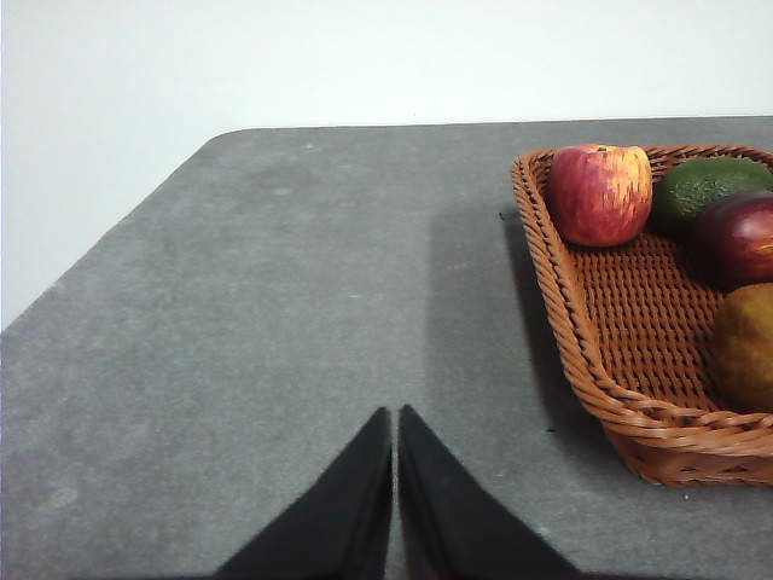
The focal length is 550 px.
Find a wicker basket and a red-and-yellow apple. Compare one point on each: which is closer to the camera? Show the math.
Wicker basket: at (632, 319), depth ≈ 32.4 cm
Red-and-yellow apple: at (599, 184), depth ≈ 35.8 cm
Comparison: 32.4 < 35.8
Answer: wicker basket
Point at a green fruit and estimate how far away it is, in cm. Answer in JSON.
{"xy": [702, 180], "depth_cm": 37.0}
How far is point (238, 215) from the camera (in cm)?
49.4
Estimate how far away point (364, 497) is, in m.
0.084
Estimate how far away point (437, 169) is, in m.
0.577
